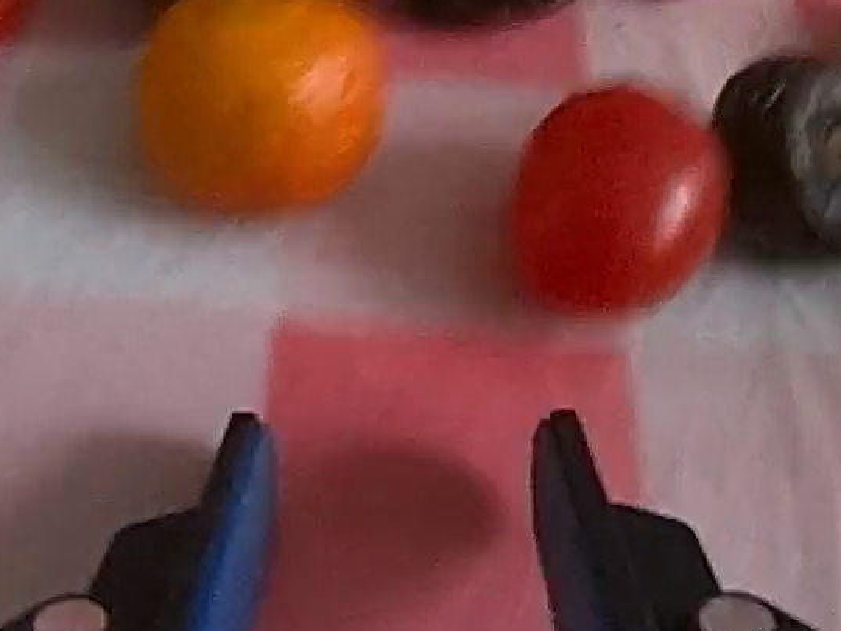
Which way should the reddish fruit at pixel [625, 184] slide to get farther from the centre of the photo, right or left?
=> Right
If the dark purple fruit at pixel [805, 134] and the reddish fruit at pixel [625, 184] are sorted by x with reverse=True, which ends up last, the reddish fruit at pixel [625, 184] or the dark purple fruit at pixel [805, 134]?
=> The reddish fruit
